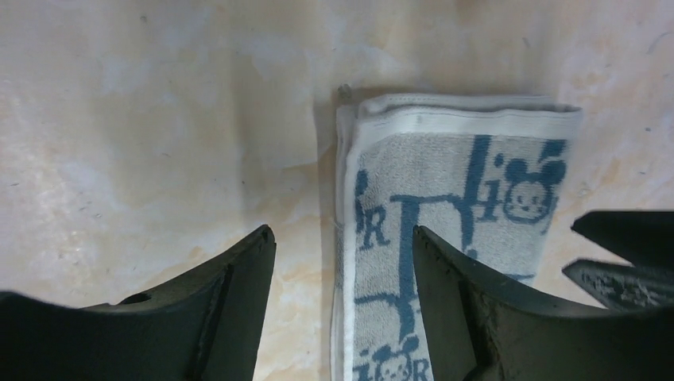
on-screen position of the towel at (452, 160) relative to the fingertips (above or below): Above.
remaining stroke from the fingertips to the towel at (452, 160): 41 millimeters.
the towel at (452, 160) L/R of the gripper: Right.
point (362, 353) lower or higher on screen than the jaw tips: Lower.
